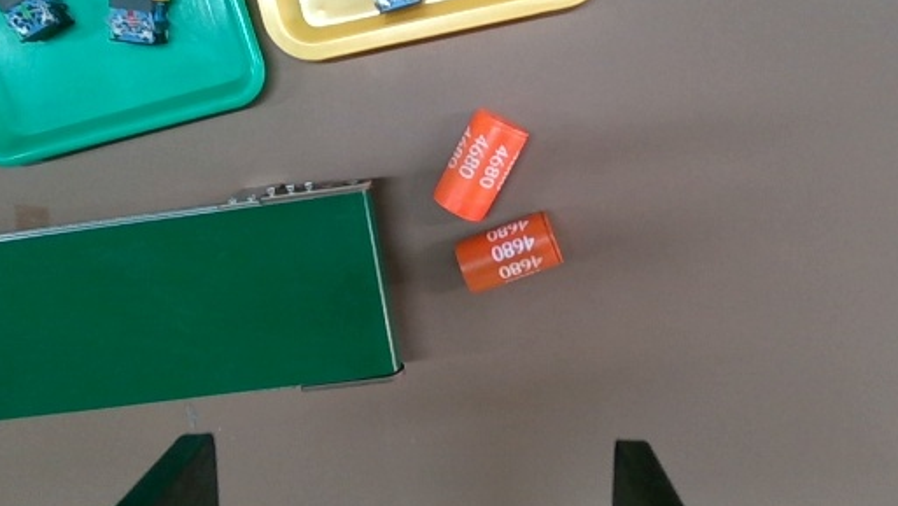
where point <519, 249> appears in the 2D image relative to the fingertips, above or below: above
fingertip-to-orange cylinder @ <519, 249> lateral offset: right by 5.7 cm
